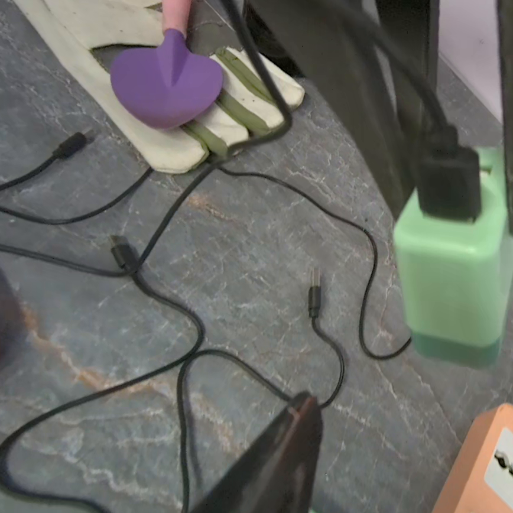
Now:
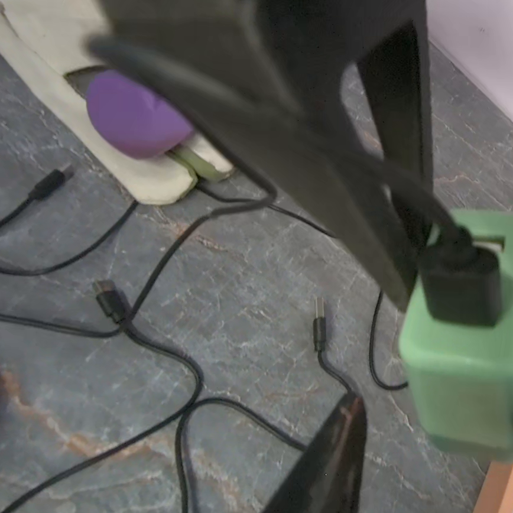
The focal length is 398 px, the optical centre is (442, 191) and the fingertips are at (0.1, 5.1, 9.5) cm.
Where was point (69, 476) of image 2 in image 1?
[79, 404]
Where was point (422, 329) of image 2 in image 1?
[414, 222]
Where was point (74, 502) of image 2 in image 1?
[83, 428]
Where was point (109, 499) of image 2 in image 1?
[114, 429]
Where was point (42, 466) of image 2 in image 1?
[56, 393]
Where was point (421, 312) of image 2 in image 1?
[414, 210]
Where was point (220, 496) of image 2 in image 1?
[215, 437]
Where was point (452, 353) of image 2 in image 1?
[437, 240]
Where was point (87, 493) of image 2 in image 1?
[95, 421]
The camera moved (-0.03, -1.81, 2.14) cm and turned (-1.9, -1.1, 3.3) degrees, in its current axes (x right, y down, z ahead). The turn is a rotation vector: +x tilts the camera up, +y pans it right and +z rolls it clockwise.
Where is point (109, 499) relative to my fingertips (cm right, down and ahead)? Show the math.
In image 1: (114, 429)
Lens distortion: small
With the camera's turn undone = (114, 429) rotated by (1.9, 1.1, -3.3) degrees = (146, 426)
Parallax in y = 426 - 499 = -73 px
Pixels from centre = 426 - 191 = 235 px
Depth = (focal length * move down - pixels from centre * move ahead) / parallax = (398 * (-1.81) - 235 * 2.14) / (-73) = (-720.38 - 502.9) / (-73) = -1223.28 / (-73) = 16.8 cm
Right of the camera ~ -14.1 cm
Down from the camera ~ 12.2 cm
Offset = (right, down, depth) - fingertips = (-14.1, 12.2, 16.8) - (0.1, 5.1, 9.5) = (-14.2, 7.1, 7.3) cm
Would closing now pinch that exact spot? no
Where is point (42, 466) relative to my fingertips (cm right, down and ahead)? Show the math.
In image 1: (56, 393)
Lens distortion: small, but non-square pixels can throw off triangulation
Estimated depth ~ 17.4 cm
Right of the camera ~ -17.5 cm
Down from the camera ~ 11.2 cm
Offset = (right, down, depth) - fingertips = (-17.5, 11.2, 17.4) - (0.1, 5.1, 9.5) = (-17.6, 6.1, 7.9) cm
Would closing now pinch that exact spot? no
